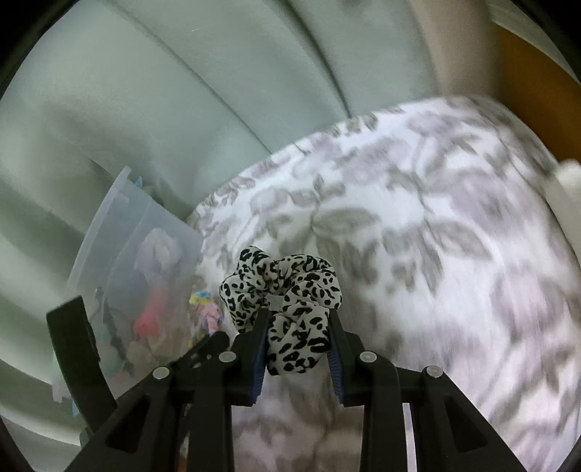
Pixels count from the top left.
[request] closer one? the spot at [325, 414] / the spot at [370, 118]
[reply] The spot at [325, 414].
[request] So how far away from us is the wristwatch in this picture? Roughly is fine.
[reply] This image doesn't seem to have a wristwatch in it.
